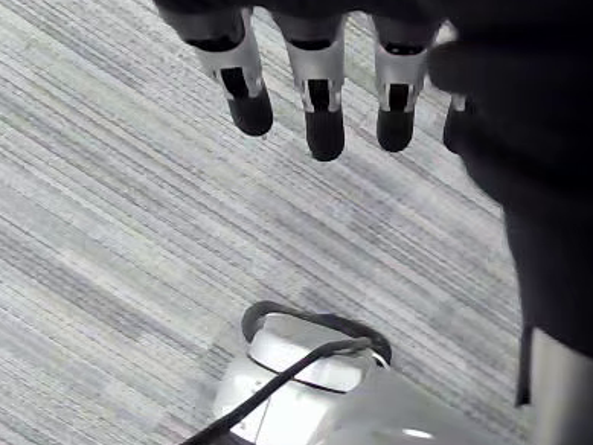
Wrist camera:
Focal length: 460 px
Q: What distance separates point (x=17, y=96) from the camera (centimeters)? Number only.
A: 63.4
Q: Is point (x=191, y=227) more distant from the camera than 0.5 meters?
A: yes
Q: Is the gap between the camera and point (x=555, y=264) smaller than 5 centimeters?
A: no
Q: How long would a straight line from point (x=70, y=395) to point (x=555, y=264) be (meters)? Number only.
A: 0.658
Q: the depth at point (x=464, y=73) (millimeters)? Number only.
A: 65
